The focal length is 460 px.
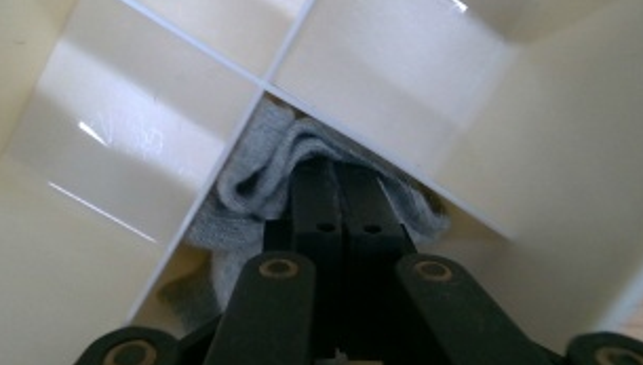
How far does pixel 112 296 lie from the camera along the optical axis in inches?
4.37

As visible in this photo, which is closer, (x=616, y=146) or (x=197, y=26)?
(x=616, y=146)

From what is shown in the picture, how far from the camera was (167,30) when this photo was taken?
0.122m

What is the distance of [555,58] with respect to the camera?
11.6 centimetres

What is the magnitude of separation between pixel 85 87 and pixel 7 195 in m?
0.036

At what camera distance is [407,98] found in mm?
133

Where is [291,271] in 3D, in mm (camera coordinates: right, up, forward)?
(-5, -13, 69)

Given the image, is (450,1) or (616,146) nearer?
(616,146)

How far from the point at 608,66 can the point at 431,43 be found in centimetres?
4.6

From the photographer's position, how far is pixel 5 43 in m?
0.100

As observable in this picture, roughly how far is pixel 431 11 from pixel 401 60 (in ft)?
0.050

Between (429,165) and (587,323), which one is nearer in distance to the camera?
(587,323)

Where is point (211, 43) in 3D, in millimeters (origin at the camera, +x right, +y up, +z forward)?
(-30, 38, 124)

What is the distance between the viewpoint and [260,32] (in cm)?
12.5

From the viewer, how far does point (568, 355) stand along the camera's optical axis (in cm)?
5.6

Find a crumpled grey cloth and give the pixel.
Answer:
[260,176]

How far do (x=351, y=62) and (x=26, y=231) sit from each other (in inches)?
3.82

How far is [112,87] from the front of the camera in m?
0.125
